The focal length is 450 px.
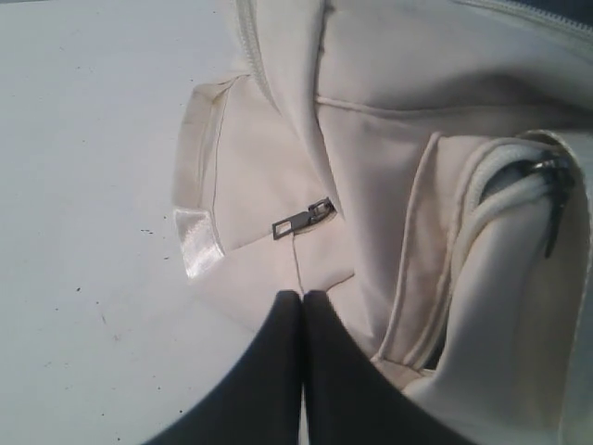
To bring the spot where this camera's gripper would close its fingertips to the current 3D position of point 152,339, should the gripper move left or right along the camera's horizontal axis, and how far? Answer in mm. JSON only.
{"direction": "left", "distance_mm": 76}

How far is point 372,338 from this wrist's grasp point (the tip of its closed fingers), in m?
0.06

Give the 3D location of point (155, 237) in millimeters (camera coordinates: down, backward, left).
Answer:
(23, -291, 89)

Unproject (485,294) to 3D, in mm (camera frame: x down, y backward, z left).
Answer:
(27, -136, -56)

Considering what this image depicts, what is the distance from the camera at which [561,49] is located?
0.438 feet

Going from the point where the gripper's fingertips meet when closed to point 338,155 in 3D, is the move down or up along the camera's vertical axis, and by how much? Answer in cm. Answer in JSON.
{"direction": "up", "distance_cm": 4.7}

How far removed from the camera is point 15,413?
0.710 feet

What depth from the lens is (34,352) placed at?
23.9 cm

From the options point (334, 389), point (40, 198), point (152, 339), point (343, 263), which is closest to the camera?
point (334, 389)

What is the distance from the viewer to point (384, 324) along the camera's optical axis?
6.32 inches

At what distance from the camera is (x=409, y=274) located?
14.9 cm

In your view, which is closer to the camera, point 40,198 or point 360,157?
point 360,157

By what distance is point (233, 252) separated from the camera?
0.23 metres

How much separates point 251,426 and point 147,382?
0.18 meters

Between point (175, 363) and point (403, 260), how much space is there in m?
0.14

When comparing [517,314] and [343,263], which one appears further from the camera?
[343,263]

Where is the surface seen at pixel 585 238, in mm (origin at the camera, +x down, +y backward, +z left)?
(11, -141, -89)

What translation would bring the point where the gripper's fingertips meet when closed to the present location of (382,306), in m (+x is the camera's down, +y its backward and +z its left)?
(0.004, -0.038, -0.028)

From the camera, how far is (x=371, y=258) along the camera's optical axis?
15.2 cm

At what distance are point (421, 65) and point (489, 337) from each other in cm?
8.6

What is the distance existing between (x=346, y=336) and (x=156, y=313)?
186 mm

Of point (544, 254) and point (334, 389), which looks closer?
point (334, 389)

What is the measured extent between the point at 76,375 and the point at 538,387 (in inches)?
8.10

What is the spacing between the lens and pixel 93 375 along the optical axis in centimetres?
22.8

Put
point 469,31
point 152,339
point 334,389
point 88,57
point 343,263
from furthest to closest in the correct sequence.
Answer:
point 88,57
point 152,339
point 343,263
point 469,31
point 334,389

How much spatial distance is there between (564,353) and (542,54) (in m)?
0.10

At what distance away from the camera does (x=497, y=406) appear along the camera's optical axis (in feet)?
0.52
